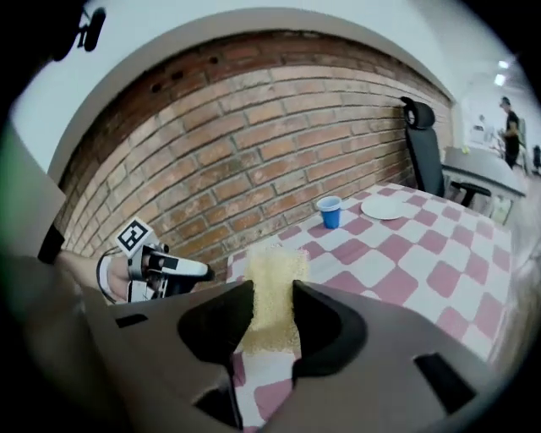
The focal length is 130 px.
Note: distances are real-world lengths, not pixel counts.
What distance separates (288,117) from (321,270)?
1.489ft

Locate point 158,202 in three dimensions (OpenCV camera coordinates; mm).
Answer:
(-384, -53, 341)

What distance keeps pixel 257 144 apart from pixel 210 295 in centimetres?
40.1

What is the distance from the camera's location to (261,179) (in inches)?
15.77

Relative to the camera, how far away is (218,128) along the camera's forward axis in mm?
312

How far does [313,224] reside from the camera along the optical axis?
452 millimetres

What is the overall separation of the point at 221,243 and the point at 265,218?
0.190 m

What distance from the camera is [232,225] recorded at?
0.434 m

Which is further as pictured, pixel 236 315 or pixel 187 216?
pixel 187 216

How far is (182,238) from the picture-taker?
405mm

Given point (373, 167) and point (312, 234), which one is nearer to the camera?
point (312, 234)

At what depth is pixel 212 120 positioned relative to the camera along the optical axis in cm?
29.8

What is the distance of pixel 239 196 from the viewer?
1.331 feet

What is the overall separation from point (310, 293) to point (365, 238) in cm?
32.4

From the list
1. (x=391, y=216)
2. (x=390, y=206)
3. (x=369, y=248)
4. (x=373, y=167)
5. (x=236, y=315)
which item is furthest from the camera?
(x=373, y=167)

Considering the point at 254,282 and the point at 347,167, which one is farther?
the point at 347,167

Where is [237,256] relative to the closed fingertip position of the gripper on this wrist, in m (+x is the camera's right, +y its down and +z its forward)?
(-0.122, 0.086, 0.337)

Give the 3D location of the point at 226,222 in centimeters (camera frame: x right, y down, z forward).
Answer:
(-16.1, 1.6, 42.7)

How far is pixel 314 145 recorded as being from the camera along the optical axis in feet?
1.293

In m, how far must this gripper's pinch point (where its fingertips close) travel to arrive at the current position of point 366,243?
0.313

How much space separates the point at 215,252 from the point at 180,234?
0.144 m

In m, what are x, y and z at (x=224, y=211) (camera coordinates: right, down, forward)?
(-0.164, -0.021, 0.410)

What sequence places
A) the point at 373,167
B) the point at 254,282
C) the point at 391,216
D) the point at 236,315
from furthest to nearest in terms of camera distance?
1. the point at 373,167
2. the point at 391,216
3. the point at 254,282
4. the point at 236,315

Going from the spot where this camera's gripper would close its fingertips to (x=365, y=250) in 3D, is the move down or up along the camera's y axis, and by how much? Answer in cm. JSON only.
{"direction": "down", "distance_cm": 2.9}

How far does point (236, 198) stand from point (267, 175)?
0.126 metres

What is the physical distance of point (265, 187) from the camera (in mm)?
414

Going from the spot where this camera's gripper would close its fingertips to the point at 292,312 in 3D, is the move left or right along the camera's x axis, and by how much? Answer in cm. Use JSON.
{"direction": "right", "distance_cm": 2.2}
